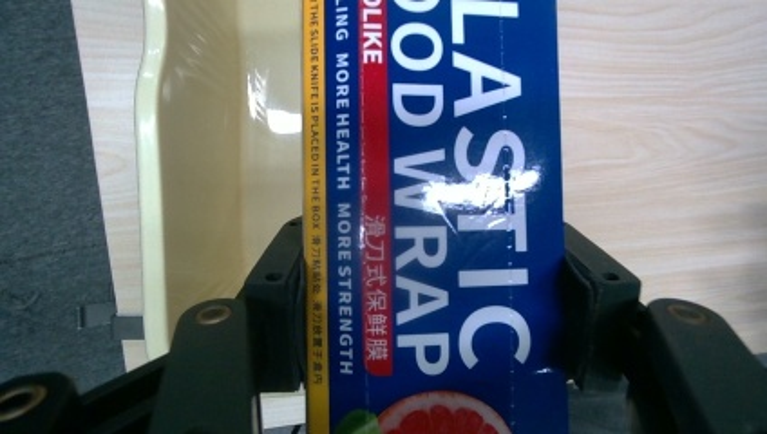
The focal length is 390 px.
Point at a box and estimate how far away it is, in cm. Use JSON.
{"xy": [435, 250], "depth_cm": 8.0}
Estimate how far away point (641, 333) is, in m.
0.069
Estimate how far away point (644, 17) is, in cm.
37.1
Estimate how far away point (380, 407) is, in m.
0.077
